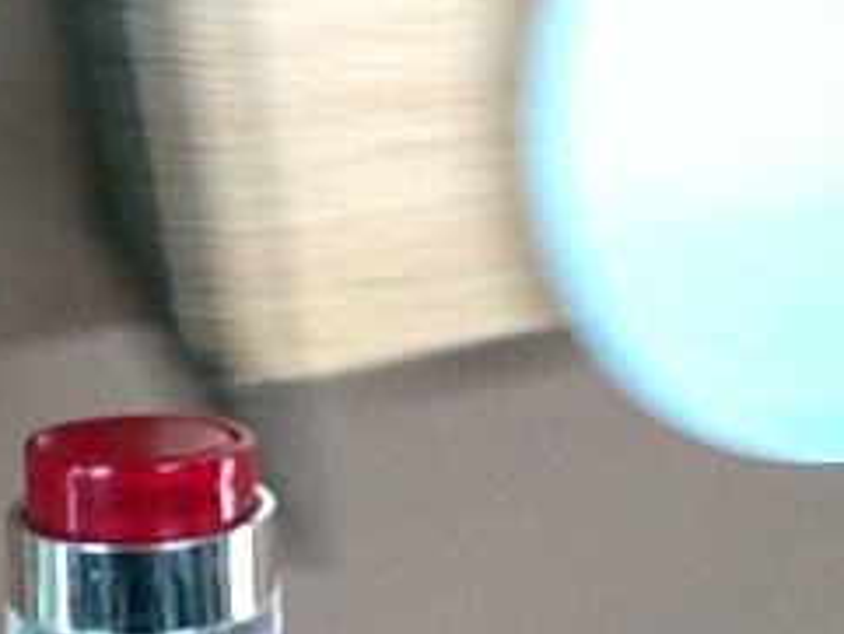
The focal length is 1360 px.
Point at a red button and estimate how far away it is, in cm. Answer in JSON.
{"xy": [106, 478], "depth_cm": 13.5}
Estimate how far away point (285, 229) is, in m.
0.303
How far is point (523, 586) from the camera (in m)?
0.548
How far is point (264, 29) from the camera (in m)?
0.289
